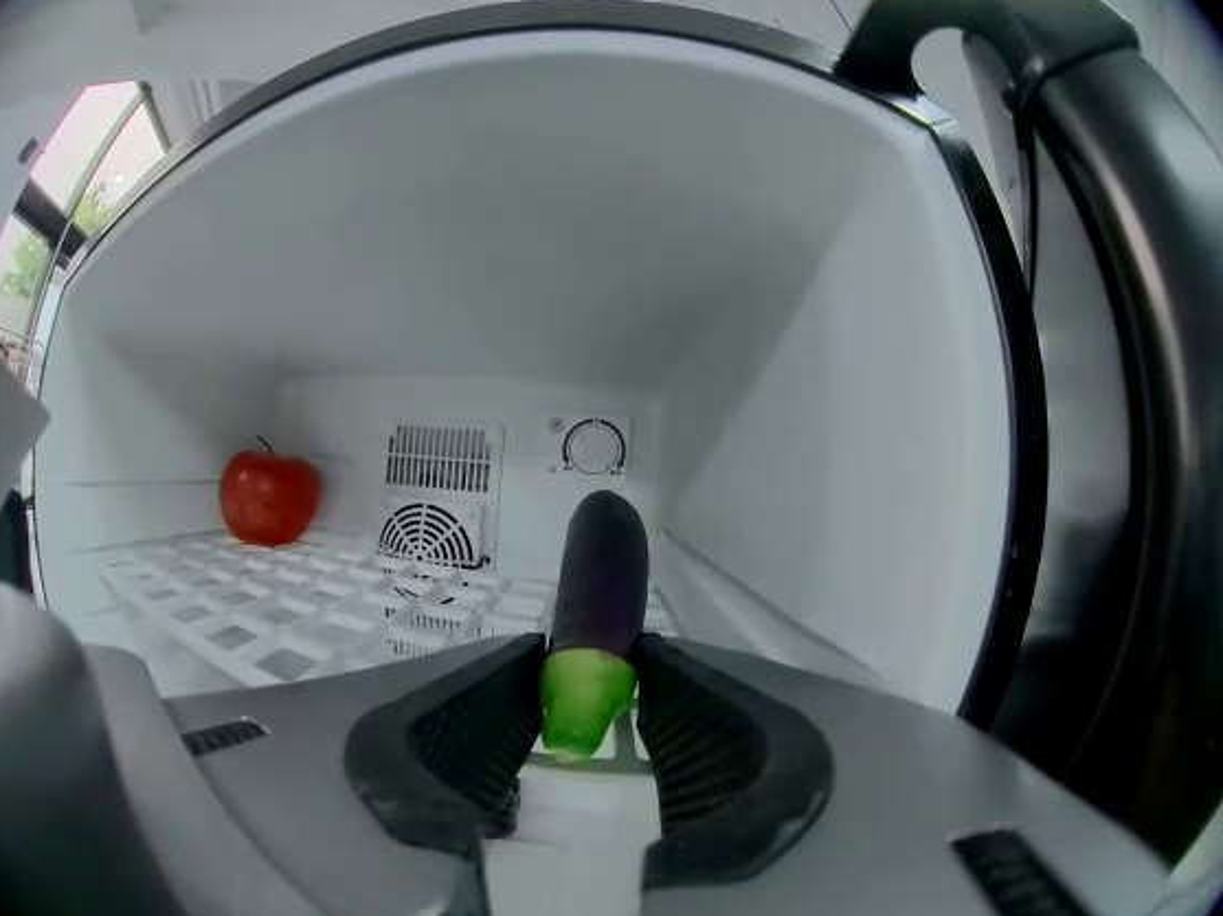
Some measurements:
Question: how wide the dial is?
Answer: 4.5 centimetres.

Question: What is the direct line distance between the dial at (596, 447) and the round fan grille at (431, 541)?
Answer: 14.1 centimetres.

